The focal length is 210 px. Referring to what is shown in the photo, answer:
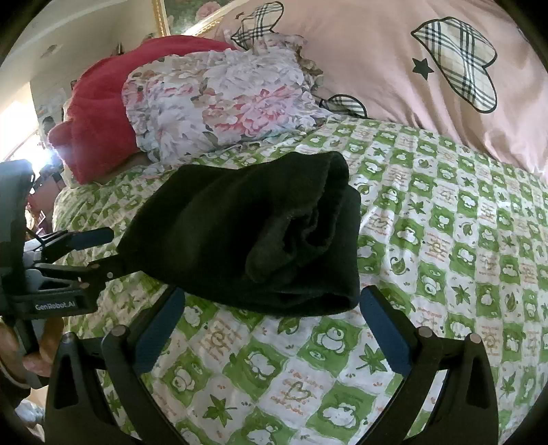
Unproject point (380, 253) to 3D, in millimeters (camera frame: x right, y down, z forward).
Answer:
(110, 28, 193)

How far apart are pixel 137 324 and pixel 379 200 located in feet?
0.88

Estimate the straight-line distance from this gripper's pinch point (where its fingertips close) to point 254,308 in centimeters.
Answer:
6.0

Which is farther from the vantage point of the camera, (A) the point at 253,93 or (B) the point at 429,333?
(A) the point at 253,93

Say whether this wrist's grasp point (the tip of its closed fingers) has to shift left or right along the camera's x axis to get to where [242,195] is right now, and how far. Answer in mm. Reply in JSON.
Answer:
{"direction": "left", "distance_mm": 26}

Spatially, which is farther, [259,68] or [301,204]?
[259,68]

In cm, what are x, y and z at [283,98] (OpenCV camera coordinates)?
(2.4, -26.3, 38.0)

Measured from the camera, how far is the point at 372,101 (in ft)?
1.13

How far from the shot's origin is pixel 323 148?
34.0 cm

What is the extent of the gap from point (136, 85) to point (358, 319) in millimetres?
578

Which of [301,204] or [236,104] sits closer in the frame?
[301,204]

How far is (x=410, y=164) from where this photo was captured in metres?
0.26

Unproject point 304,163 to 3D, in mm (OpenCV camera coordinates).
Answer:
(25, -48, 158)

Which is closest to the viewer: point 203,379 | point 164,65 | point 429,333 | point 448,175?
point 429,333

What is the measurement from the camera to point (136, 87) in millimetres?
329

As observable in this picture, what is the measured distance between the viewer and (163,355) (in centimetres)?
14.9

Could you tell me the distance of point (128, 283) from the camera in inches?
8.65

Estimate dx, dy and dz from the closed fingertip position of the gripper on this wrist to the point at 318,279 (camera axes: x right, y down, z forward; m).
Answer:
(0.029, -0.001, 0.003)

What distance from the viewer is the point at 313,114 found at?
0.39m

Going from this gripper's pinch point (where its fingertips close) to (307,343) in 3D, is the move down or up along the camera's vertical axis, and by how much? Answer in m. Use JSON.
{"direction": "down", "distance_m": 0.059}

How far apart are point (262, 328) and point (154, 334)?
0.362ft

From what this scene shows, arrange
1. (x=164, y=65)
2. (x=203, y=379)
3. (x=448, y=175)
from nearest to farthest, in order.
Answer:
(x=203, y=379)
(x=448, y=175)
(x=164, y=65)

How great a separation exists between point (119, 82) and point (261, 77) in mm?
349

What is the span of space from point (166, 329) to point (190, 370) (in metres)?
0.09

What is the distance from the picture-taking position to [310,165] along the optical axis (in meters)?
0.15

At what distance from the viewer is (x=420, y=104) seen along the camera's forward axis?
28.1 cm

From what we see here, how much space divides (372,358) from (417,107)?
425 mm
